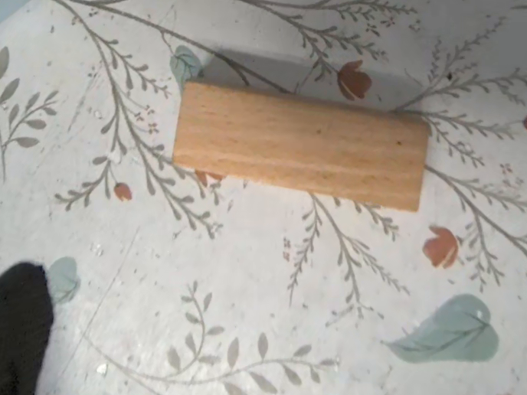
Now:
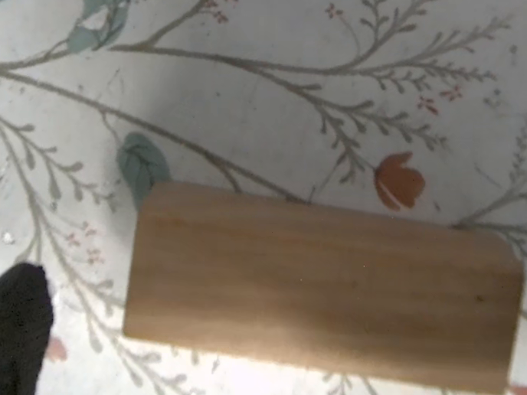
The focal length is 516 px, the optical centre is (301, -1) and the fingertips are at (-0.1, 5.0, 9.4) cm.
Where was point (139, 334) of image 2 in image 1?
[183, 161]
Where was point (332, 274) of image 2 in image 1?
[305, 124]
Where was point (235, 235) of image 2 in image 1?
[244, 100]
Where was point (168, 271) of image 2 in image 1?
[200, 120]
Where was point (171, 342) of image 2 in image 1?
[201, 171]
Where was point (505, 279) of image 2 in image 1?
[416, 130]
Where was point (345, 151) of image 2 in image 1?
[318, 60]
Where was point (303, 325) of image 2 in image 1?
[286, 158]
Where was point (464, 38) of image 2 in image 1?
out of view
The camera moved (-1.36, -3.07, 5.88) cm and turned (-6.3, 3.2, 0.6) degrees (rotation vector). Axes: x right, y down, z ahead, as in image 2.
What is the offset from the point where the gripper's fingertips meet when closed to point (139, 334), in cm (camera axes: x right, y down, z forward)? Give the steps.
In image 1: (183, 161)
Lens distortion: small
Without the rotation = (183, 161) rotated by (6.3, -3.2, -0.6) degrees = (157, 104)
Disparity in y = 104 - 334 = -230 px
Pixels from centre = 104 - (-1) = 105 px
Depth = (focal length · move down - pixels from centre · move ahead) / disparity = (516 · (-3.07) - 105 · 5.88) / (-230) = (-1584.12 - 617.4) / (-230) = -2201.52 / (-230) = 9.6 cm
Right of the camera ≈ -3.0 cm
Down from the camera ≈ 5.8 cm
From the fingertips = (right, down, depth) - fingertips = (-3.0, 5.8, 9.6) - (-0.1, 5.0, 9.4) = (-2.9, 0.8, 0.2) cm
Between the fingers? maybe
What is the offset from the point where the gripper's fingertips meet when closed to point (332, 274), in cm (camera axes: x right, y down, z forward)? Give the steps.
In image 1: (305, 124)
Lens distortion: small
Without the rotation = (305, 124) rotated by (6.3, -3.2, -0.6) degrees = (277, 65)
Disparity in y = 65 - 274 = -209 px
Pixels from centre = 65 - (-1) = 66 px
Depth = (focal length · move down - pixels from centre · move ahead) / disparity = (516 · (-3.07) - 66 · 5.88) / (-209) = (-1584.12 - 388.08) / (-209) = -1972.2 / (-209) = 9.4 cm
Right of the camera ≈ 0.6 cm
Down from the camera ≈ 4.7 cm
From the fingertips = (right, down, depth) - fingertips = (0.6, 4.7, 9.4) - (-0.1, 5.0, 9.4) = (0.7, -0.3, 0.0) cm
Between the fingers? yes
